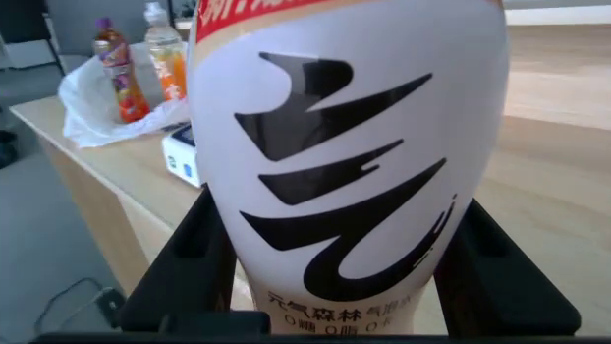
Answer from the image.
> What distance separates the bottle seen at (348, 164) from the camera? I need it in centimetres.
6
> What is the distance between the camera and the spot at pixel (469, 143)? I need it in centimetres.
6
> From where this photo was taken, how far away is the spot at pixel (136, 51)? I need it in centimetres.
75
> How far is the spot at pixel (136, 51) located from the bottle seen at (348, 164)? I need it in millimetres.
846
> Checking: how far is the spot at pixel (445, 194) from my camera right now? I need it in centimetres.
7
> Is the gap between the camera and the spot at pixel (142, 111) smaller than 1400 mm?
Yes
